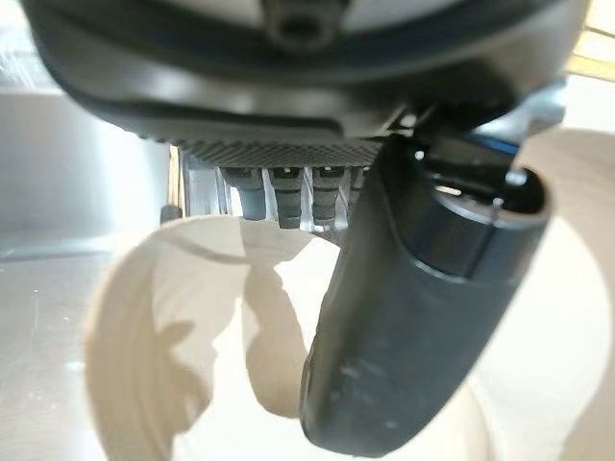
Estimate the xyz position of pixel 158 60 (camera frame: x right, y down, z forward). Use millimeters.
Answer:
(-25, -28, 45)

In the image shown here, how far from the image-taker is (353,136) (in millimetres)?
59

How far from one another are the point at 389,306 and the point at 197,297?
0.132 m

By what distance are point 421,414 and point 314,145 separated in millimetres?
68

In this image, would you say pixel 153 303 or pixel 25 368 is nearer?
pixel 153 303

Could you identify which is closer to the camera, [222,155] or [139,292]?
[222,155]

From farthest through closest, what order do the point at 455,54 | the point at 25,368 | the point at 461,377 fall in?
1. the point at 25,368
2. the point at 461,377
3. the point at 455,54

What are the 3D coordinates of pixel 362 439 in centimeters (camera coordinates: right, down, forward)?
(1.1, 5.2, 7.9)

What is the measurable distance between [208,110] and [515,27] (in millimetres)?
49

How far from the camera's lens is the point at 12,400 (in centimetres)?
25.6

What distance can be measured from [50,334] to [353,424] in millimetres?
358

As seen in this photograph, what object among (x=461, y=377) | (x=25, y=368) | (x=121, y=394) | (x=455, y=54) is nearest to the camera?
(x=455, y=54)

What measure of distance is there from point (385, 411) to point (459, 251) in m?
0.046

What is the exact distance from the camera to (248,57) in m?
0.045

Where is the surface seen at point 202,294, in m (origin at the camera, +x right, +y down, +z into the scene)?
(-0.065, 0.028, 0.161)

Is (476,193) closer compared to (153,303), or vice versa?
(476,193)

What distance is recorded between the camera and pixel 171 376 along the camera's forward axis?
0.474 feet

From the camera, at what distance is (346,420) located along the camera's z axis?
7.5 cm

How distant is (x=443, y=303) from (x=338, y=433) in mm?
52

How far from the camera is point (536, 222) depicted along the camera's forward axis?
47 mm

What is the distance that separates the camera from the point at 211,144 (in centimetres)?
6.5

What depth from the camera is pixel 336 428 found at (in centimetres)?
7.9

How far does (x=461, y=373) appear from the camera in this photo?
6.3cm
